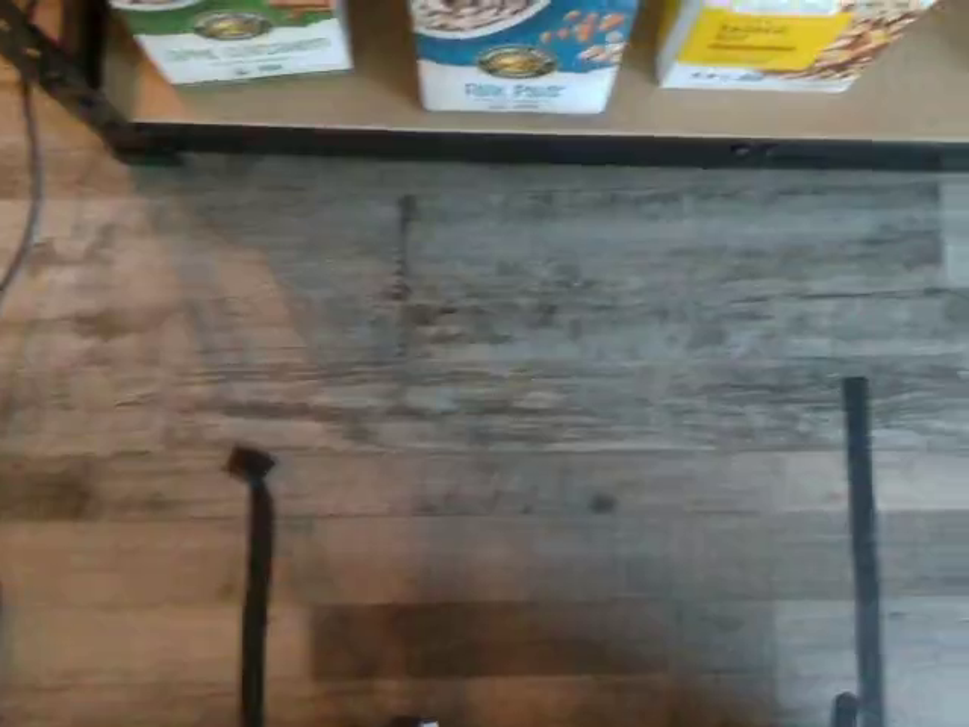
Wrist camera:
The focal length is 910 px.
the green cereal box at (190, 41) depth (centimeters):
57
